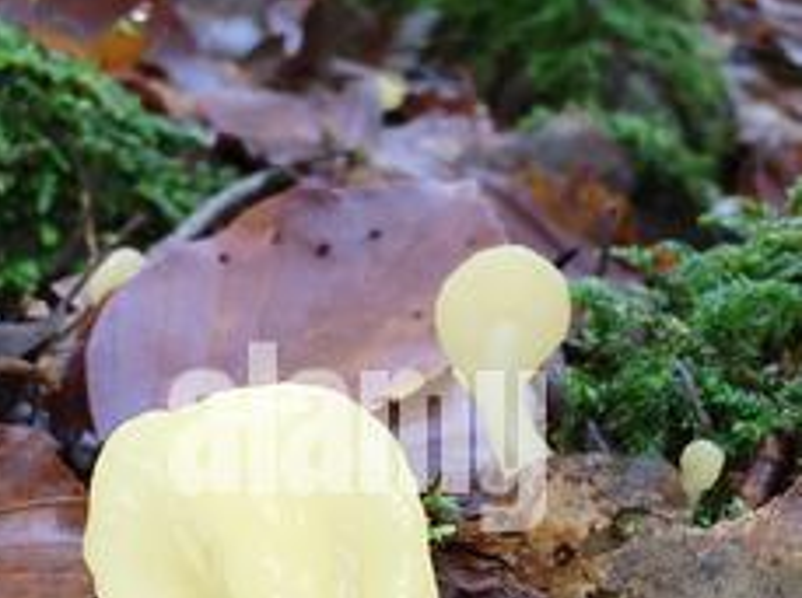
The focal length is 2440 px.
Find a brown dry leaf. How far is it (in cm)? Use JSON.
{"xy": [292, 292], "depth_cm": 35.7}
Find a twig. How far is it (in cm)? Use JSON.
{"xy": [229, 204], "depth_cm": 40.4}
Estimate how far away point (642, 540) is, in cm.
30.1
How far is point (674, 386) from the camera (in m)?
0.325
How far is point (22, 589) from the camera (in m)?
0.295
